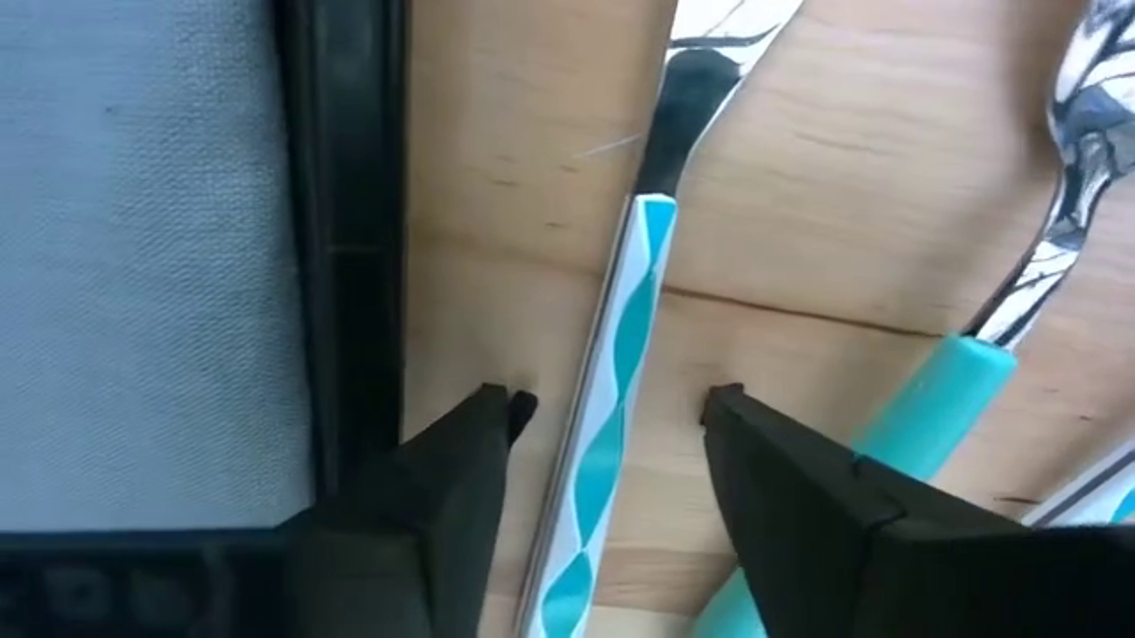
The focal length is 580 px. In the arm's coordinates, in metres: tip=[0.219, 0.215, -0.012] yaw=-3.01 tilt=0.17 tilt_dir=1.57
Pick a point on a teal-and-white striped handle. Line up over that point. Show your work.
Teal-and-white striped handle: at (625, 337)
Going straight down, the gripper lands at: (619, 416)
Error right in the image ≈ 0.000 m
Error up in the image ≈ 0.020 m
Image right, in the arm's axes = (cos(yaw), sin(yaw)) = (cos(-3.01), sin(-3.01)) = (-0.991, -0.131)
Image up, in the arm's axes = (-sin(yaw), cos(yaw)) = (0.131, -0.991)
Move = error right × image right + error up × image up = 0.000 × (-0.991, -0.131) + 0.020 × (0.131, -0.991) = (0.003, -0.020) m
Target = tip + move = (0.219, 0.215) + (0.003, -0.020) = (0.222, 0.195) m
Length of the move = √(0.003² + (-0.020)²) = 0.02022 m
Already lined up (within 0.02 m)? 0.02022 ≥ 0.02, so no
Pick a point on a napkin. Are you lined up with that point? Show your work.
Napkin: at (142, 248)
Going straight down, the gripper lands at: (619, 416)
Error right in the image ≈ -0.070 m
Error up in the image ≈ 0.038 m
Image right, in the arm's axes = (cos(yaw), sin(yaw)) = (cos(-3.01), sin(-3.01)) = (-0.991, -0.131)
Image up, in the arm's axes = (-sin(yaw), cos(yaw)) = (0.131, -0.991)
Move = error right × image right + error up × image up = -0.070 × (-0.991, -0.131) + 0.038 × (0.131, -0.991) = (0.074, -0.028) m
Target = tip + move = (0.219, 0.215) + (0.074, -0.028) = (0.293, 0.187) m
Length of the move = √(0.074² + (-0.028)²) = 0.079 m
Lined up (within 0.02 m)? 0.079 ≥ 0.02, so no
